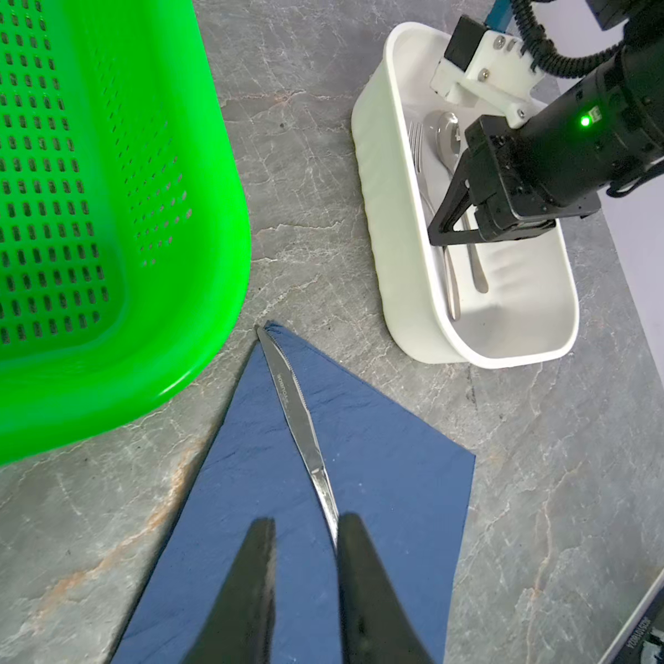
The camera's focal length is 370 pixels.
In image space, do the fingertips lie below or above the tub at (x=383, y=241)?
below
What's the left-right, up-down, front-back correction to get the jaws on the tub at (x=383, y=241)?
right 7 centimetres, up 2 centimetres and forward 21 centimetres
